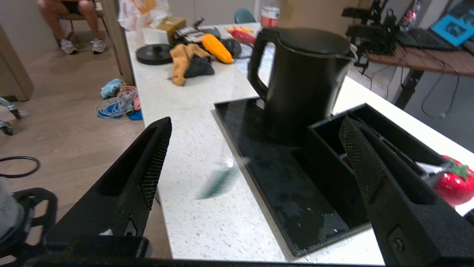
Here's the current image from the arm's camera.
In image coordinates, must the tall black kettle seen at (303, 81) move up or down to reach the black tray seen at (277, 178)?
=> Down.
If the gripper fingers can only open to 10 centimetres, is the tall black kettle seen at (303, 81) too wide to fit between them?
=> Yes.
